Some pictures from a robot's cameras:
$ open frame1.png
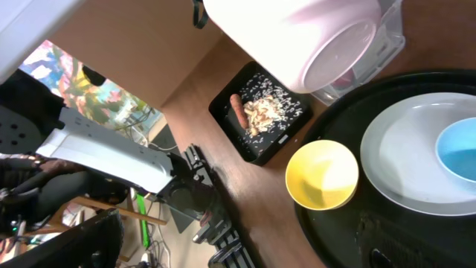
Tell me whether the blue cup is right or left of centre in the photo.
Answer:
Right.
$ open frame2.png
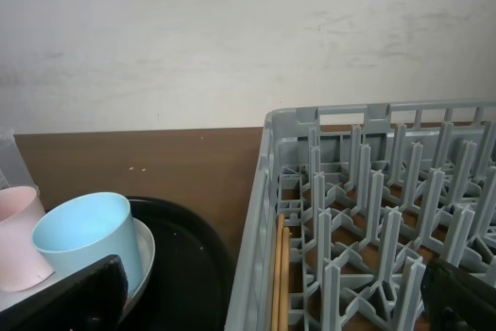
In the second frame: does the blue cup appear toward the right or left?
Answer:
Left.
